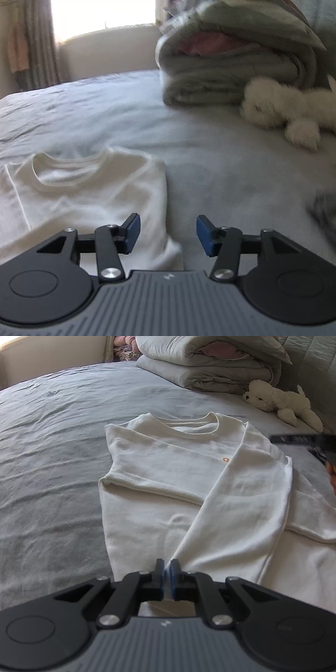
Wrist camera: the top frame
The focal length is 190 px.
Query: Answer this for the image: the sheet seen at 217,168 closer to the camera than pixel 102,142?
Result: yes
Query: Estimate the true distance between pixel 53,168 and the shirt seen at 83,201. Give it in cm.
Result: 10.8 cm
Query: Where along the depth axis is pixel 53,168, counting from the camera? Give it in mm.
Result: 270 mm
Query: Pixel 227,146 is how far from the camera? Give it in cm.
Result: 30.4 cm
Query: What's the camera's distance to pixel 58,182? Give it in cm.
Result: 24.0 cm
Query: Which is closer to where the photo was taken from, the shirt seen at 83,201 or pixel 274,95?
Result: the shirt seen at 83,201
